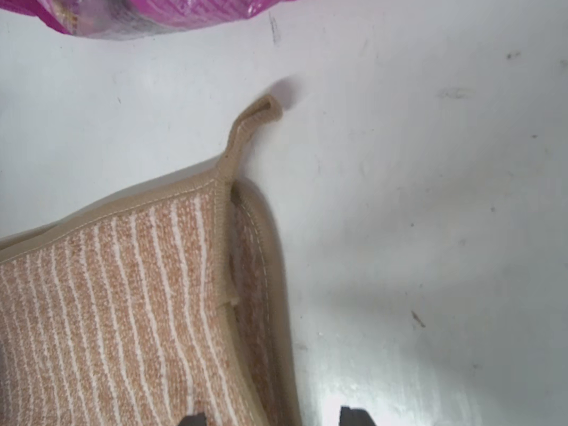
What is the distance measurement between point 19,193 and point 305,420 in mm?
201

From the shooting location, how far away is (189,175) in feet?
0.476

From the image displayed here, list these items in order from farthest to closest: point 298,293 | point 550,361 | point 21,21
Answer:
point 21,21 > point 298,293 > point 550,361

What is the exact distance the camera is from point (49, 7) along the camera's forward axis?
0.118 metres

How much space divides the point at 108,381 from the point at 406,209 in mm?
158

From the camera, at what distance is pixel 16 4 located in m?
0.136

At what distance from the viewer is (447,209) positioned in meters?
0.109

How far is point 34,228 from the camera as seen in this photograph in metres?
0.195

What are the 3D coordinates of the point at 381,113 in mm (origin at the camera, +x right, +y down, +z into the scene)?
(29, -28, 115)

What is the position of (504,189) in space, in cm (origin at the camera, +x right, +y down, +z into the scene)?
(5.7, -0.6, 10.4)

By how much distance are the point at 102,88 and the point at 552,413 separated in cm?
20.0

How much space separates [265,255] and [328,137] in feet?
0.144

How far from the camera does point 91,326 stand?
0.171 metres

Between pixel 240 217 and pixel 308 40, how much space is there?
6.2 cm

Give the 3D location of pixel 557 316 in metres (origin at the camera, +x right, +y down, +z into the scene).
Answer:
(0.068, 0.024, 0.100)

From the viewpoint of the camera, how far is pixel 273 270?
130 millimetres

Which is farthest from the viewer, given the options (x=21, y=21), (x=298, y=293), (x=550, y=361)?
(x=21, y=21)

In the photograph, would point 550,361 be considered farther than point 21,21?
No

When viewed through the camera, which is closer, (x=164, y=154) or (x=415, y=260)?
(x=415, y=260)

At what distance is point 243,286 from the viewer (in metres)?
0.134

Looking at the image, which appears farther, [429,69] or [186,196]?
[186,196]

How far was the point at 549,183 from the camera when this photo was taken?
3.94 inches

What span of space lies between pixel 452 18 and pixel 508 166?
0.041m
